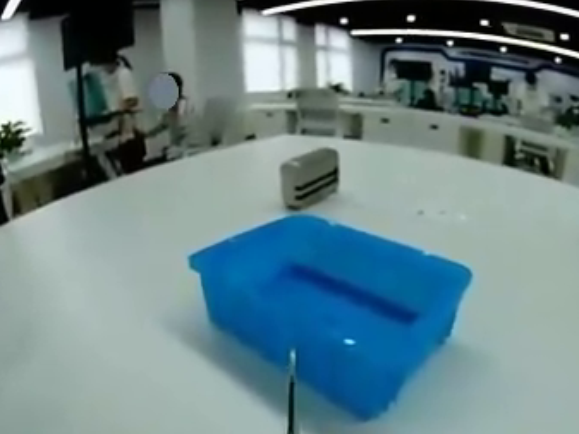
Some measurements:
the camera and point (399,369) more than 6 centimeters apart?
Yes
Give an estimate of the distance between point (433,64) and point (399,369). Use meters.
5.990 meters
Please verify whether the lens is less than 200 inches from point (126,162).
Yes
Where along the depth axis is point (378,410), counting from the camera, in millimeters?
171 millimeters
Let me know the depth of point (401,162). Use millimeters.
804 millimeters
